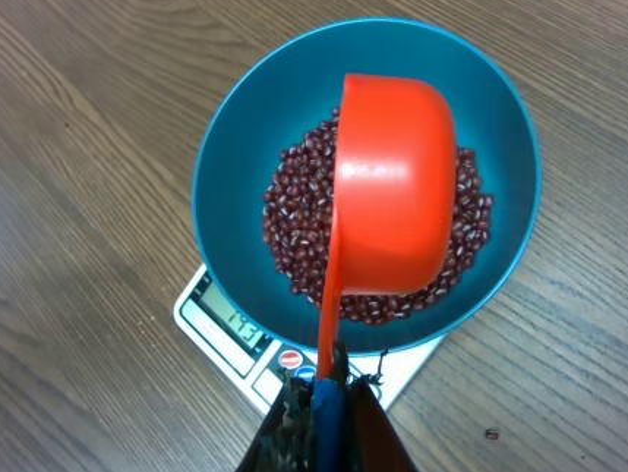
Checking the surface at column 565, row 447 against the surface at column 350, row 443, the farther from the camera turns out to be the surface at column 565, row 447.
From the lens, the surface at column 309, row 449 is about 2.6 inches away.
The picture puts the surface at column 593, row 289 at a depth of 10.8 inches.
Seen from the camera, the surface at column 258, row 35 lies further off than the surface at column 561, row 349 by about 4.4 inches.
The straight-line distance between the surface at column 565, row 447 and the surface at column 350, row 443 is 9.7 inches.
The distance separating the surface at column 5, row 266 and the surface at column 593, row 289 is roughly 17.4 inches.
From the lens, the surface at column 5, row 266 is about 16.0 inches away.
